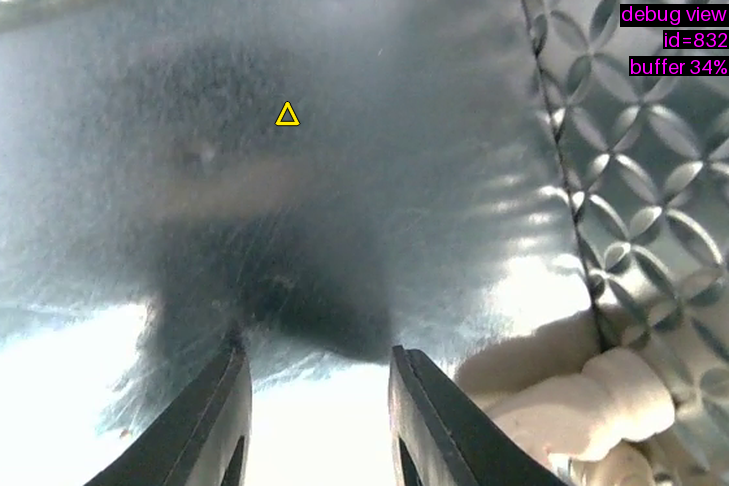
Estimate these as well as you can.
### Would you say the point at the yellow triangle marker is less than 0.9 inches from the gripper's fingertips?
Nope

